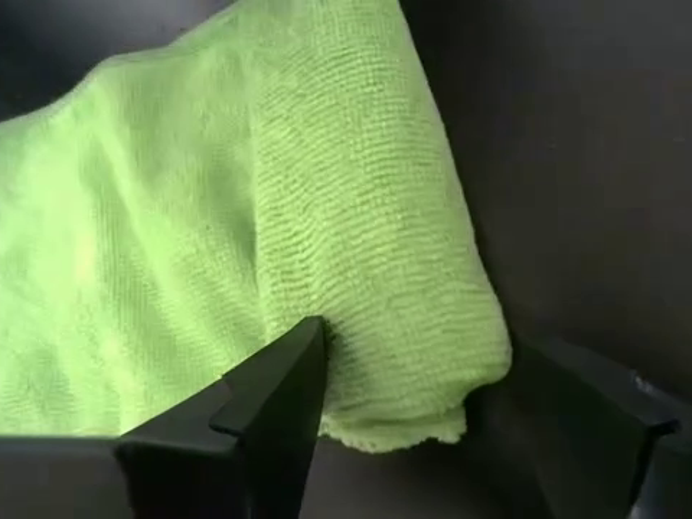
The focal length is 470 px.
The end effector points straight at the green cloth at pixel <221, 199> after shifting 5.7 centimeters left and 2.6 centimeters up.
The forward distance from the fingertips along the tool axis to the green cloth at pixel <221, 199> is 4.1 centimeters.
